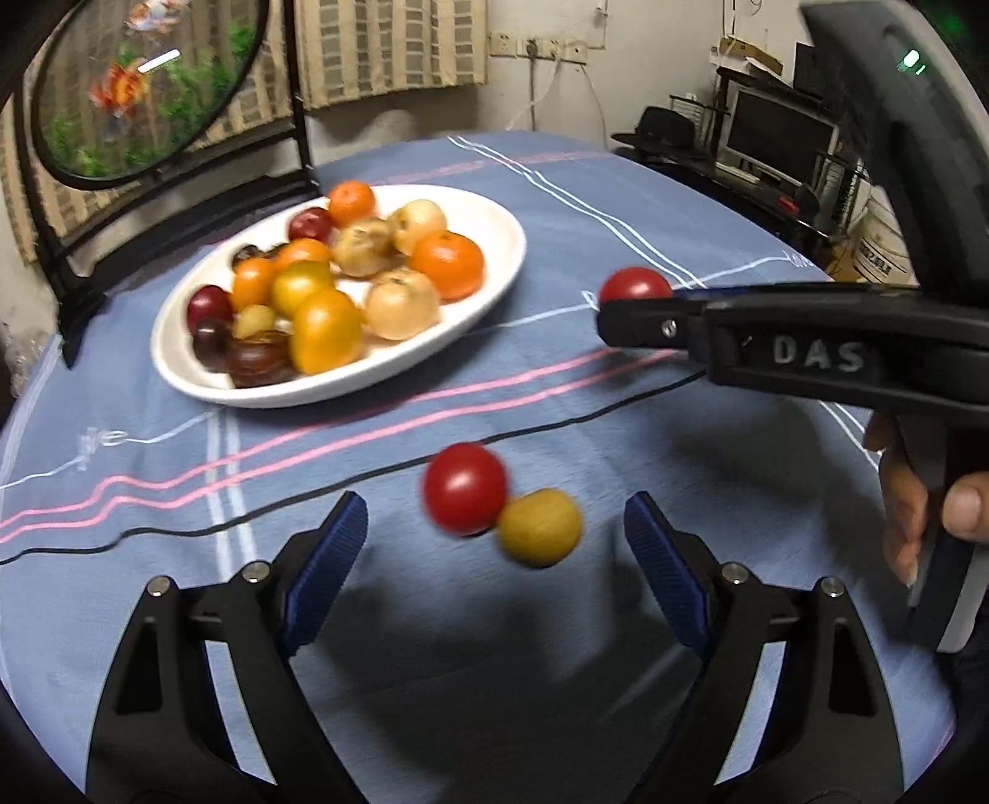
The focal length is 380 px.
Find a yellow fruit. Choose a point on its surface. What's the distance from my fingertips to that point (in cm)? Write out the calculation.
Where the fingertips would meet: pixel (493, 491), depth ≈ 13.1 cm
Yellow fruit: pixel (539, 527), depth ≈ 11.5 cm
Ahead = object depth - fingertip depth = 11.5 - 13.1 = -1.6 cm
Right of the fingertips ≈ 1.5 cm
Down from the fingertips ≈ 0.8 cm
Total distance = √(ahead² + right² + down²) = √((-1.6)² + 1.5² + 0.8²) = 2.3 cm
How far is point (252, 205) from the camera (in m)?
0.311
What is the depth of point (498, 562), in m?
0.125
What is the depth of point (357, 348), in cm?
16.9
